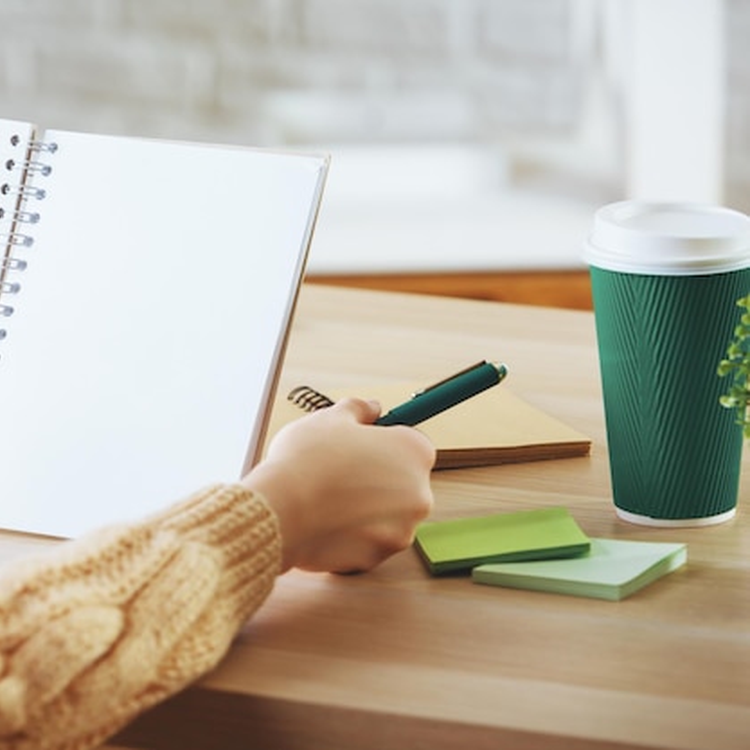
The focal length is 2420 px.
### Work out how far the green pen located at (445, 394) is from the camera's viewpoint. Give it in inches. A rough figure will do.
45 inches

### Which of the pen clip located at (450, 378) or the spot at pixel (484, 330) is the shorter distance from the camera?
The pen clip located at (450, 378)

### What's the distance from my viewpoint to the spot at pixel (357, 414)? Give it in inches. A rough figure will do.
44 inches

### How much distance lies between the spot at pixel (484, 330) and the pen clip located at (450, 378), point to point? Give it in inches. A rough figure will do.
12 inches

### What is the distance between the camera and the spot at pixel (713, 463)? Give it in inches. A rough figure will do.
44 inches

